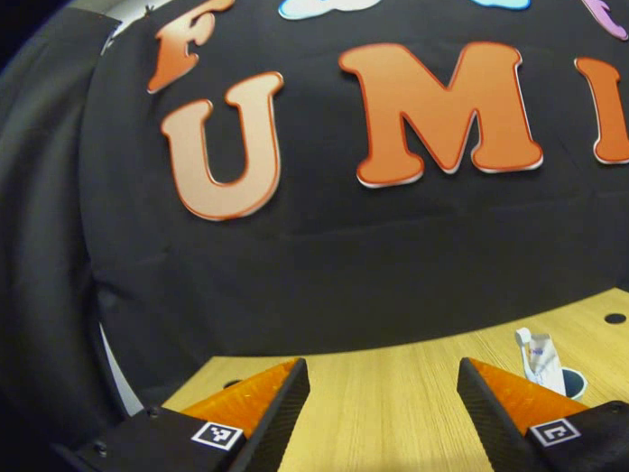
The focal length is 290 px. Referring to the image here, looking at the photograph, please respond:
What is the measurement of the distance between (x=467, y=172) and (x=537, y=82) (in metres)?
0.307

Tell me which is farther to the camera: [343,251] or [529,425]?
[343,251]

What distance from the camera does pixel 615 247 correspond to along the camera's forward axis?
1.395 ft

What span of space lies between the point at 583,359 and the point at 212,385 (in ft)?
2.957

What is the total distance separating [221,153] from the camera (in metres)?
0.555

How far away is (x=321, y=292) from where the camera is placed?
1.892ft

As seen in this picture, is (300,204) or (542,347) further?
(300,204)

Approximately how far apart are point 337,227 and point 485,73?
457 mm

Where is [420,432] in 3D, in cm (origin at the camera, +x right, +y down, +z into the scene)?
(16.4, 40.5, 37.9)

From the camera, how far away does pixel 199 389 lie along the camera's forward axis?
61.9 centimetres

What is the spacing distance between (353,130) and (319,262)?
29.0 centimetres

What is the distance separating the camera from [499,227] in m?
0.481

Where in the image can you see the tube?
[544,360]

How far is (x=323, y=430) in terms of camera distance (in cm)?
44.8

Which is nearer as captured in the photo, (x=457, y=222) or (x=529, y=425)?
(x=529, y=425)

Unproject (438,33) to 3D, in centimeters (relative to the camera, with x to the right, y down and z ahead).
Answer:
(21.3, -46.6, 40.3)

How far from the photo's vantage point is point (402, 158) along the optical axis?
1.553ft

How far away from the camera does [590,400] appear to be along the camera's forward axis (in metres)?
0.253
